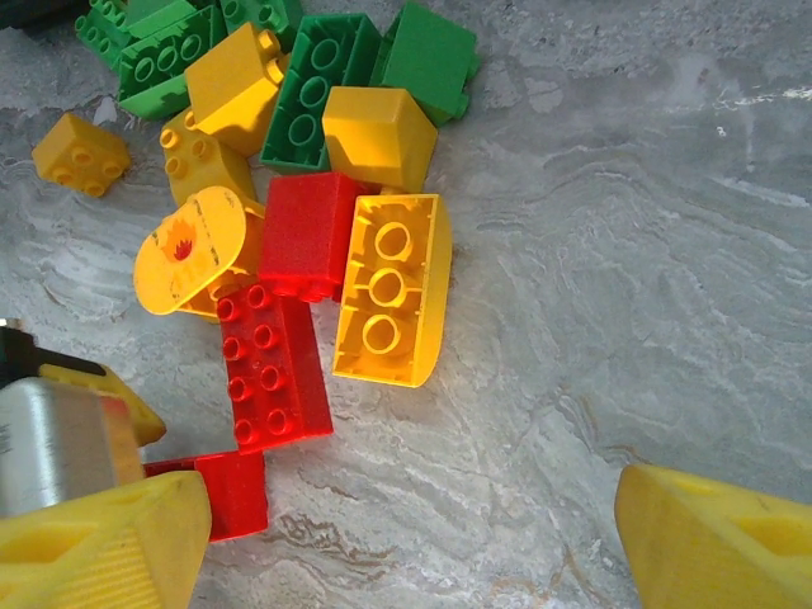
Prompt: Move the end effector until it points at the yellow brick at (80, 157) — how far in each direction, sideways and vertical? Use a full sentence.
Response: The horizontal and vertical correction to target the yellow brick at (80, 157) is 0.169 meters left and 0.033 meters up.

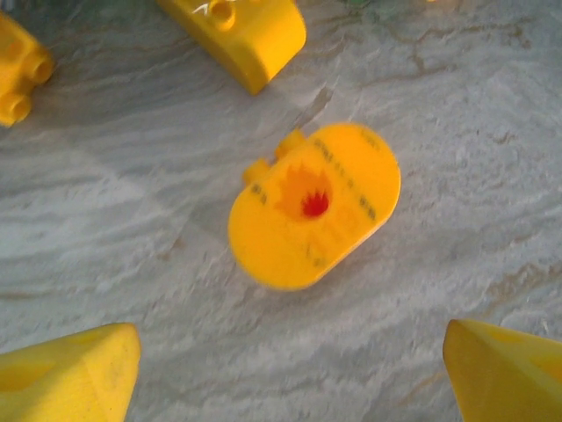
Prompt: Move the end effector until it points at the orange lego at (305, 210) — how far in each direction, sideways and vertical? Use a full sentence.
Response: The horizontal and vertical correction to target the orange lego at (305, 210) is 0.005 meters right and 0.023 meters up.

